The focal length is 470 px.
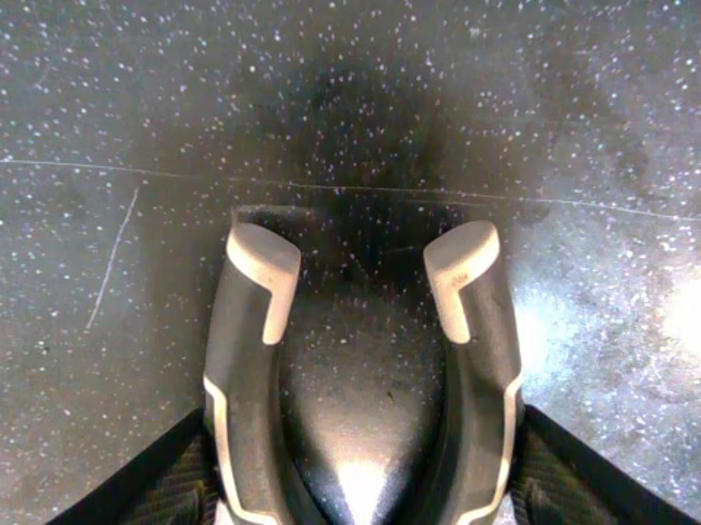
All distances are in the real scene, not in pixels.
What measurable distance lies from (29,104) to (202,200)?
32 millimetres

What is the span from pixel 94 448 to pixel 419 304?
0.074 metres

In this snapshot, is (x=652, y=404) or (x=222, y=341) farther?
(x=652, y=404)

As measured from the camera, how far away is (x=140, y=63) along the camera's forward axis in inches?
3.05

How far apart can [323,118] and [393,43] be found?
1.7 cm

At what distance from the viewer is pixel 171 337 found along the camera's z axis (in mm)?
92

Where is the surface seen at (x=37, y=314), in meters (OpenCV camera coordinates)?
(-0.059, 0.010, 0.089)

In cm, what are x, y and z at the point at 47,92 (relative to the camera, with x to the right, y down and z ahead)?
(-5.0, -2.8, 7.8)

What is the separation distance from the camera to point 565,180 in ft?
0.281

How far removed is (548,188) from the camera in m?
0.086

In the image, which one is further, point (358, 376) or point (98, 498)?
point (358, 376)

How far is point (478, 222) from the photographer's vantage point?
0.085 metres

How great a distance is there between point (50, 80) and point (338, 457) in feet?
0.291

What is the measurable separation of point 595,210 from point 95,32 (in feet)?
0.301

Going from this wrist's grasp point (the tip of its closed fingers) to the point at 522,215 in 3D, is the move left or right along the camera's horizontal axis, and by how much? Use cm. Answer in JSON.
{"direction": "right", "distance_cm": 3.1}

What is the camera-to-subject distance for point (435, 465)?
0.096 meters

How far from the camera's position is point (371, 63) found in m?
0.079

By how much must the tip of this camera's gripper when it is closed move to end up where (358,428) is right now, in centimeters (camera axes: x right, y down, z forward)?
(0.1, -0.1, 0.3)

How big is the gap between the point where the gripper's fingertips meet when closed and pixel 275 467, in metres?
0.020

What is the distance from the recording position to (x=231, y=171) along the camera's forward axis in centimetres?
8.3

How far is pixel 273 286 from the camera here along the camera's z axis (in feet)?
0.243

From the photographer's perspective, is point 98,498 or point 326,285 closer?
point 98,498

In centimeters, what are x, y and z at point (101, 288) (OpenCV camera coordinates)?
(-4.6, 0.5, 8.8)
